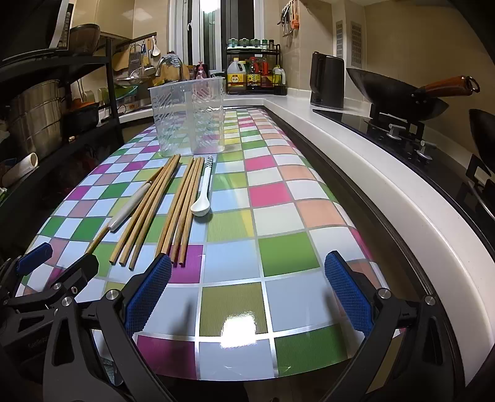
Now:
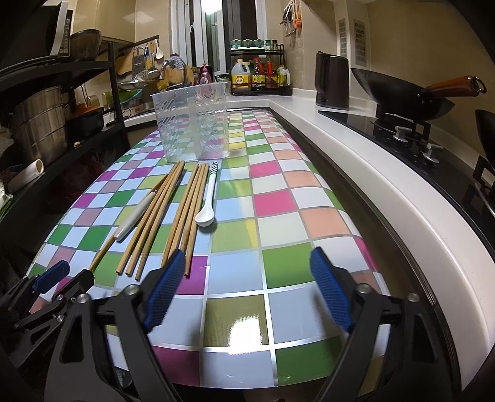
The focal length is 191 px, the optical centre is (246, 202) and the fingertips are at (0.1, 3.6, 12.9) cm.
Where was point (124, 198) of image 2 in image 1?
[118, 190]
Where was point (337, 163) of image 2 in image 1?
[332, 159]
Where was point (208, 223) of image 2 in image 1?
[204, 212]
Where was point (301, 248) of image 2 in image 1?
[297, 237]
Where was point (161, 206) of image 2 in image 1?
[156, 197]
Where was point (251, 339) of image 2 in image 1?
[248, 328]
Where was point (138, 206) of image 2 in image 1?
[132, 198]
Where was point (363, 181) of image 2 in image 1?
[359, 175]
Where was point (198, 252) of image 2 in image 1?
[193, 241]
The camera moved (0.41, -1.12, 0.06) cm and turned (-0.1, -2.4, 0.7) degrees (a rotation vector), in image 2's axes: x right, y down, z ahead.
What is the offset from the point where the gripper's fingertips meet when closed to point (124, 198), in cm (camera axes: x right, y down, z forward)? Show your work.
Match in image 1: (118, 190)
Lens distortion: too large to triangulate
Estimated depth ≈ 27.6 cm
Right of the camera ≈ -20.9 cm
Down from the camera ≈ -0.8 cm
From the fingertips = (right, down, depth) - fingertips = (-20.9, -0.8, 27.6) - (0.1, 3.6, 12.9) = (-21.0, -4.4, 14.7) cm
Between the fingers? no
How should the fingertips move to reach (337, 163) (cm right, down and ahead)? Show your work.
Match in image 1: (332, 159)
Lens distortion: too large to triangulate
Estimated depth ≈ 28.9 cm
Right of the camera ≈ 15.3 cm
Down from the camera ≈ -6.6 cm
From the fingertips = (right, down, depth) - fingertips = (15.3, -6.6, 28.9) - (0.1, 3.6, 12.9) = (15.2, -10.2, 16.0) cm
Between the fingers? no
